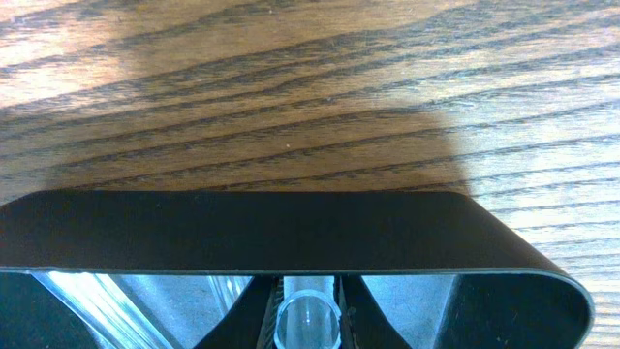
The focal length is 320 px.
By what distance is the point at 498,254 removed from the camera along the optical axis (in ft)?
0.232

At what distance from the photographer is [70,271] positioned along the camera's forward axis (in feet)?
0.225

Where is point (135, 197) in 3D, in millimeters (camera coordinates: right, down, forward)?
(-58, 7, 105)

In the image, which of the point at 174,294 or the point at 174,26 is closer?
the point at 174,26

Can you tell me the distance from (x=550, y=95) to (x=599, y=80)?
13 millimetres

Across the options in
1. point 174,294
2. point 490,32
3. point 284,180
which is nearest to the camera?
point 490,32

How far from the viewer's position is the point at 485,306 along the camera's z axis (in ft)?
0.362

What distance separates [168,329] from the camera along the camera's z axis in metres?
0.147

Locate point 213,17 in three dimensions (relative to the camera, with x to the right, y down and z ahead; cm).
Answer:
(-2.5, -4.3, 8.4)

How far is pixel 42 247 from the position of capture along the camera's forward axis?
0.075m

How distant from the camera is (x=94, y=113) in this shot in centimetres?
9.8

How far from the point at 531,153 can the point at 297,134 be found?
7.5 centimetres

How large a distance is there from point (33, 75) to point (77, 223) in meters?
0.046

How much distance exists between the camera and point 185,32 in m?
0.086

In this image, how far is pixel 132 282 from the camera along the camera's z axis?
0.428ft

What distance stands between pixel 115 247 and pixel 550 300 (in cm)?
11.1

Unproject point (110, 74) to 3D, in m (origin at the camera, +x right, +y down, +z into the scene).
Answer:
(-0.057, -0.030, 0.092)

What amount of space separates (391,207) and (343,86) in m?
0.038

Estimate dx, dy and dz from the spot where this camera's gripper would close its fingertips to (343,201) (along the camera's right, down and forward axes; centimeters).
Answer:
(1.1, -2.3, 0.1)

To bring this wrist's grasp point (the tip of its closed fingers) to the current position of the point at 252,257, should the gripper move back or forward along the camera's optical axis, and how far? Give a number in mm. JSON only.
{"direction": "back", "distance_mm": 28}

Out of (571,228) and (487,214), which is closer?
(487,214)

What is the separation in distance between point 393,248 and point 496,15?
6.7 cm

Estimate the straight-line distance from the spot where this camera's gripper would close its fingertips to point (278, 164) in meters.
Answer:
0.037

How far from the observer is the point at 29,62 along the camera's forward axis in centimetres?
9.1

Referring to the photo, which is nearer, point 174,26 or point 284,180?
point 174,26

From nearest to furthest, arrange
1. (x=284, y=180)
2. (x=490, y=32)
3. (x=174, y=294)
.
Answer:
(x=490, y=32) → (x=284, y=180) → (x=174, y=294)

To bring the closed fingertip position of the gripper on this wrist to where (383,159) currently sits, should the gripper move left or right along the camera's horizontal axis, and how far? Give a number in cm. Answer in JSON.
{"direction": "right", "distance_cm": 2.4}
